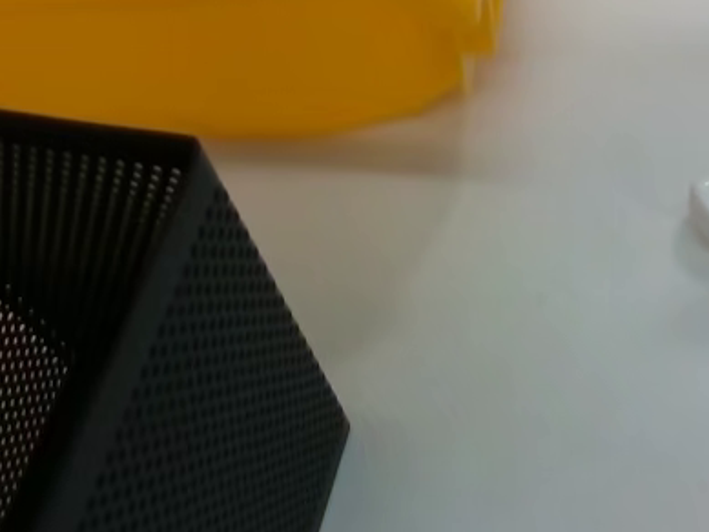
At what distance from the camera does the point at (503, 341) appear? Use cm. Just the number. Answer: 25.5
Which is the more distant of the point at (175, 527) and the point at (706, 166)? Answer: point at (706, 166)
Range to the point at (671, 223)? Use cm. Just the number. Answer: 26.2
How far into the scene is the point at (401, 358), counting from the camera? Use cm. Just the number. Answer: 25.8
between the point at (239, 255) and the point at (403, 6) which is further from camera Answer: point at (403, 6)
